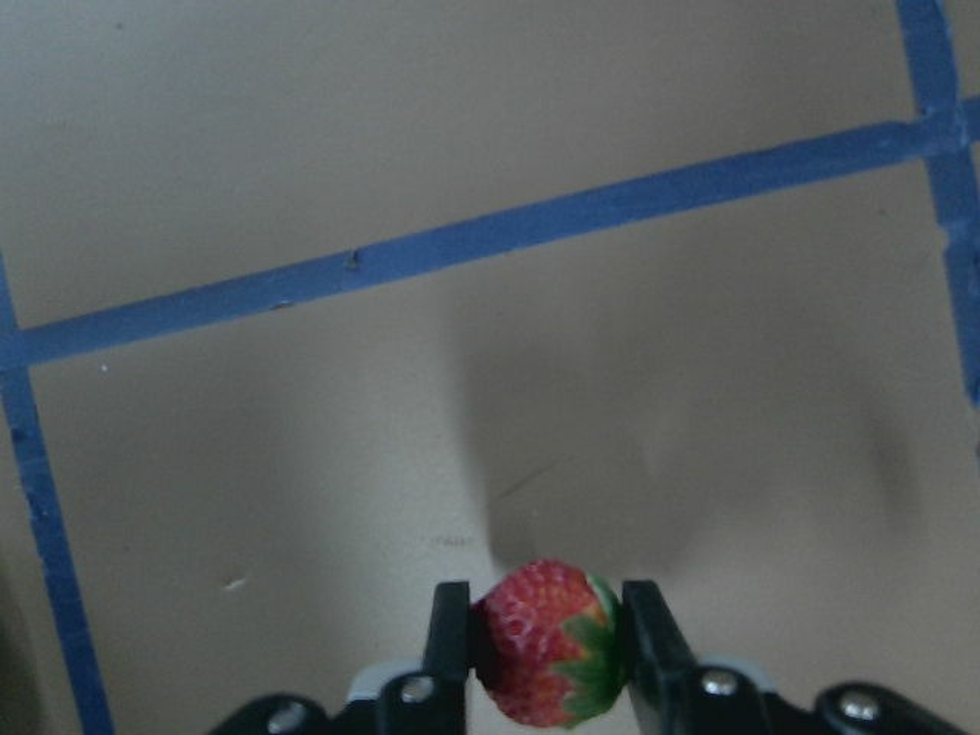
Do we move right or left to line up with the blue tape at x=16, y=382?
1: right 2: left
=> 2
After going 0.02 m forward, am I still short of the blue tape at x=16, y=382?
1: No 2: Yes
=> 2
camera image wise should i go up or down to be aiming at the blue tape at x=16, y=382
1: down 2: up
=> 2
